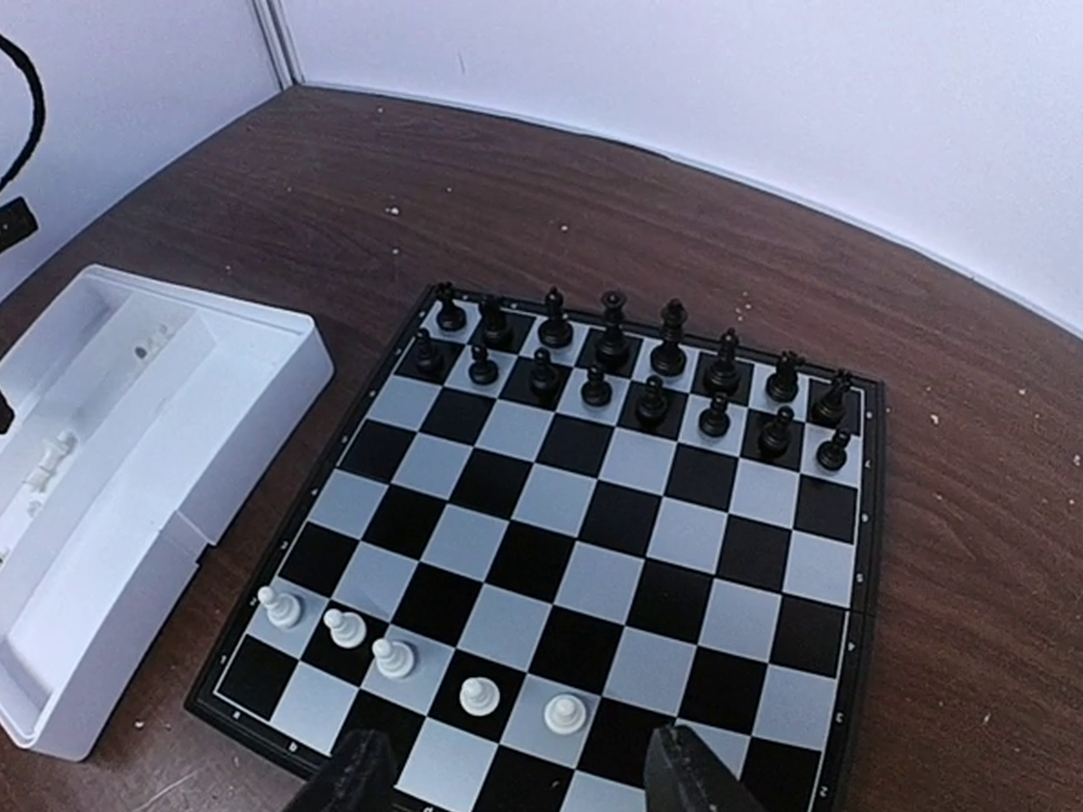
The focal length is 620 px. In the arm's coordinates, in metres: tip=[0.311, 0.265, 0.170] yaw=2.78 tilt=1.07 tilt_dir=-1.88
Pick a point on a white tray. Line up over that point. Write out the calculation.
White tray: at (180, 386)
Where the gripper would land: (559, 803)
Error right in the picture ≈ -0.237 m
Error up in the picture ≈ 0.239 m
Picture right, in the arm's axes = (cos(yaw), sin(yaw)) = (cos(2.78), sin(2.78)) = (-0.935, 0.354)
Picture up, in the arm's axes = (-sin(yaw), cos(yaw)) = (-0.354, -0.935)
Move = error right * picture right + error up * picture up = -0.237 * (-0.935, 0.354) + 0.239 * (-0.354, -0.935) = (0.137, -0.307) m
Goal = tip + move = (0.311, 0.265) + (0.137, -0.307) = (0.448, -0.042) m
Length of the move = sqrt(0.137^2 + (-0.307)^2) = 0.336 m
Lined up to begin with (within 0.02 m)? 0.336 >= 0.02, so no
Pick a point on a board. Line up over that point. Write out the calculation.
Board: at (551, 545)
Where the gripper would land: (559, 803)
Error right in the picture ≈ 0.001 m
Error up in the picture ≈ 0.111 m
Picture right, in the arm's axes = (cos(yaw), sin(yaw)) = (cos(2.78), sin(2.78)) = (-0.935, 0.354)
Picture up, in the arm's axes = (-sin(yaw), cos(yaw)) = (-0.354, -0.935)
Move = error right * picture right + error up * picture up = 0.001 * (-0.935, 0.354) + 0.111 * (-0.354, -0.935) = (-0.040, -0.103) m
Goal = tip + move = (0.311, 0.265) + (-0.040, -0.103) = (0.271, 0.162) m
Length of the move = sqrt((-0.040)^2 + (-0.103)^2) = 0.110 m
Lined up to begin with (within 0.02 m)? 0.110 >= 0.02, so no
